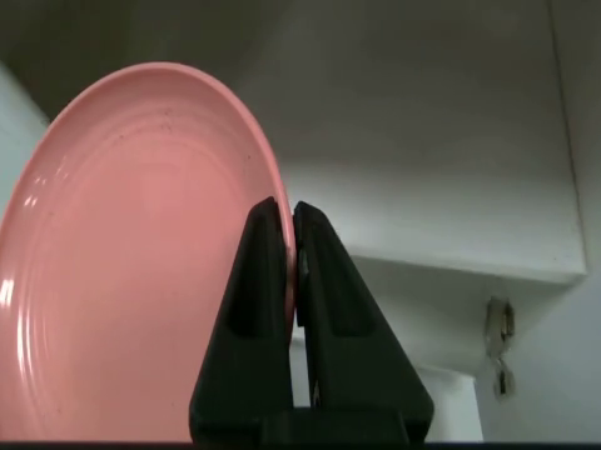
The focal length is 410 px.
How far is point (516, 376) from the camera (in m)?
0.37
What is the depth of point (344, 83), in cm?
40.5
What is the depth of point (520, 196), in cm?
30.2
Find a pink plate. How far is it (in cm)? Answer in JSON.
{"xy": [150, 173], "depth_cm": 16.6}
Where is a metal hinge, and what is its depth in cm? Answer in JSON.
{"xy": [501, 320], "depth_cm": 41.4}
